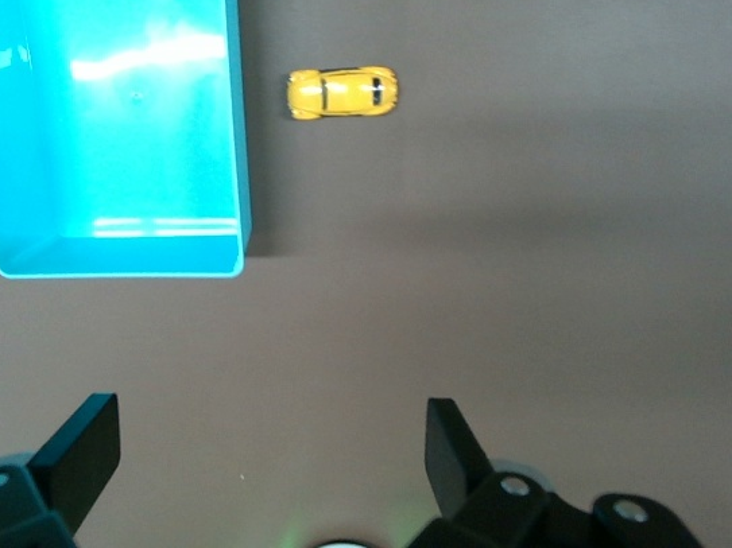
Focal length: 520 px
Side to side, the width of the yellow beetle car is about 42mm.
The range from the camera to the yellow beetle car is 486mm.
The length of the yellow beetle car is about 103mm.
